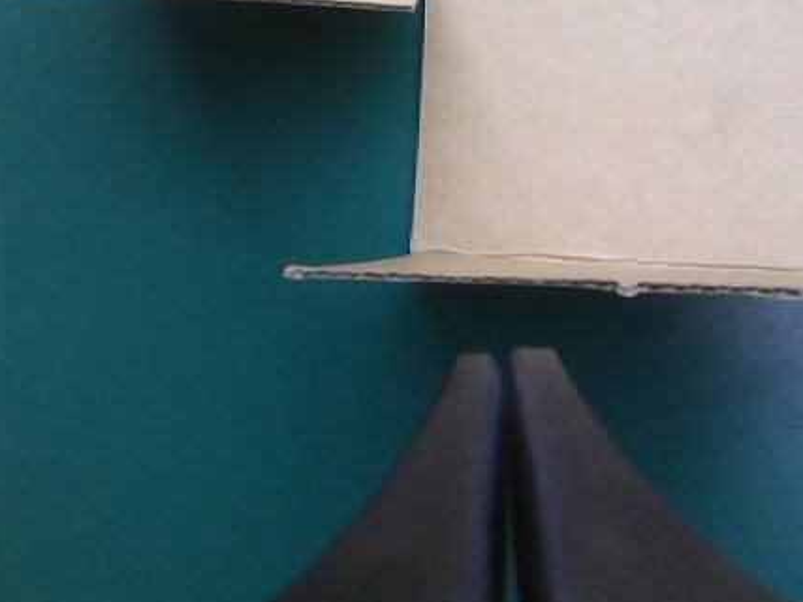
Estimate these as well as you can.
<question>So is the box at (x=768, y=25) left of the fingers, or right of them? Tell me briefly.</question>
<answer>That's right.</answer>
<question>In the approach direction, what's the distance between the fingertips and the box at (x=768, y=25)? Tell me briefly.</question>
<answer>About 150 millimeters.</answer>
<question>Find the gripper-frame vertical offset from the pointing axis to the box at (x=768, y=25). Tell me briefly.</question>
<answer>21 millimeters up in the wrist view.</answer>
